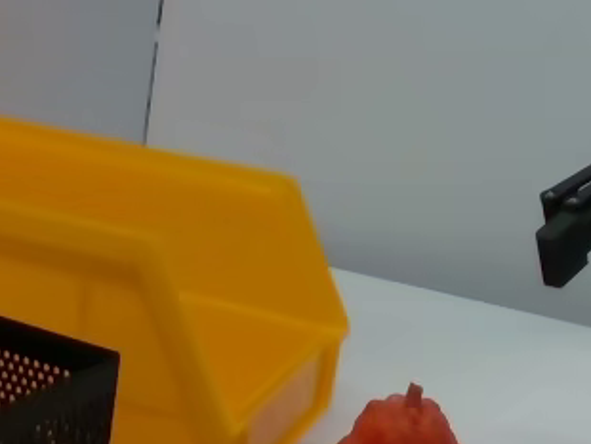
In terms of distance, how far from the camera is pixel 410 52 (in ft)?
2.749

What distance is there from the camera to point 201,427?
1.278 feet

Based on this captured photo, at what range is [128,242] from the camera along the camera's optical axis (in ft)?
1.243

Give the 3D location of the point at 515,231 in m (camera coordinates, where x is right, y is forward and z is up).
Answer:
(0.162, 0.851, -0.007)

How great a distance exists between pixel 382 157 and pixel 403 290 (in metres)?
0.113

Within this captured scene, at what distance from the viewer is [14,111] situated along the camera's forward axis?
2.345ft

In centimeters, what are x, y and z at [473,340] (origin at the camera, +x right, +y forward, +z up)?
(10.9, 71.3, -7.3)

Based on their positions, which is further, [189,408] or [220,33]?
[220,33]

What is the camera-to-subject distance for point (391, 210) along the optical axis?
865 millimetres

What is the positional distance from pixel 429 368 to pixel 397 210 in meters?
0.229

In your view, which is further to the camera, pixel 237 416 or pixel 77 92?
pixel 77 92

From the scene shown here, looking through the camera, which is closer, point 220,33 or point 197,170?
point 197,170

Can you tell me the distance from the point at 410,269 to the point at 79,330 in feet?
1.642

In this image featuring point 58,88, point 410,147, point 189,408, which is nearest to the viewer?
point 189,408

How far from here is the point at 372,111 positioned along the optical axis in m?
0.853

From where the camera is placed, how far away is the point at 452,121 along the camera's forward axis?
33.18 inches

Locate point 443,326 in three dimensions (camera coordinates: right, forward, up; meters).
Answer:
(0.093, 0.731, -0.066)

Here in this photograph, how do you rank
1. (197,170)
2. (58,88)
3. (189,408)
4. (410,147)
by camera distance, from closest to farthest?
(189,408), (197,170), (58,88), (410,147)

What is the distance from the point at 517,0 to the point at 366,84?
0.125m

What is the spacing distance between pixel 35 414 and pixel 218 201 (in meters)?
0.244

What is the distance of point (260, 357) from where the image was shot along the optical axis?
505 mm

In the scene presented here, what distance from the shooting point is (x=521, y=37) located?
2.693 feet

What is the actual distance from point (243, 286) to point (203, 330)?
2.6 centimetres
